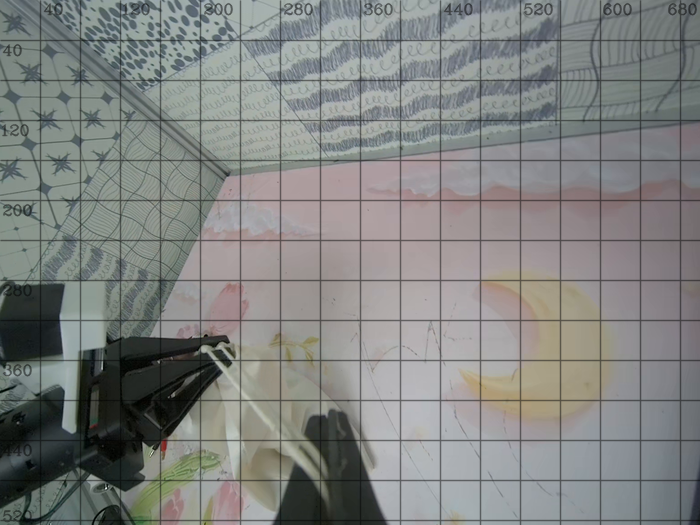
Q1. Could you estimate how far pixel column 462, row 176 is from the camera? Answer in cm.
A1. approx. 47.9 cm

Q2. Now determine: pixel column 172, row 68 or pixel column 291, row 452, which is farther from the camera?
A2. pixel column 172, row 68

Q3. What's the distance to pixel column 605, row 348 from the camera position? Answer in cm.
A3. approx. 32.4 cm

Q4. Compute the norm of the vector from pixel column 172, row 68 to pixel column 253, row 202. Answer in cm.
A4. approx. 30.0 cm

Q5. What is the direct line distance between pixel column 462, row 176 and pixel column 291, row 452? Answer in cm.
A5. approx. 47.4 cm

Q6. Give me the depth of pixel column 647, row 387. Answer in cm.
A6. approx. 30.0 cm

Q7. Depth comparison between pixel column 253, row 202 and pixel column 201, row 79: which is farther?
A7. pixel column 253, row 202

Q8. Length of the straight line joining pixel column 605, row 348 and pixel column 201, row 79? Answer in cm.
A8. approx. 74.1 cm

